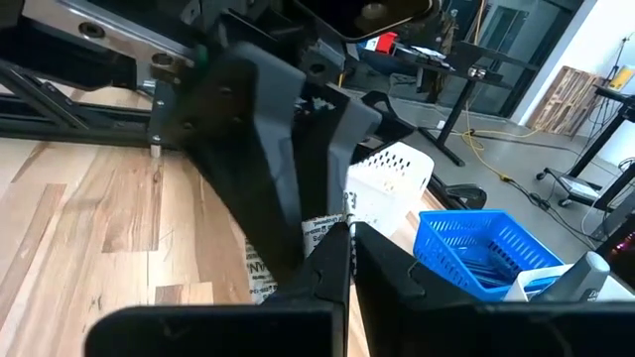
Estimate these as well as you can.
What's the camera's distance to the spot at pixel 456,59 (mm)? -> 2483 millimeters
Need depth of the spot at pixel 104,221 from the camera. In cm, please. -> 30.1 centimeters
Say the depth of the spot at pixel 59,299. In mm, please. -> 232 millimeters
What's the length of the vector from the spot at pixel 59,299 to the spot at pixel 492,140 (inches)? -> 176.0 inches
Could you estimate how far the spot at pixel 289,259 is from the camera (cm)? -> 10.9 centimeters
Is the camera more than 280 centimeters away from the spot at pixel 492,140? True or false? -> true
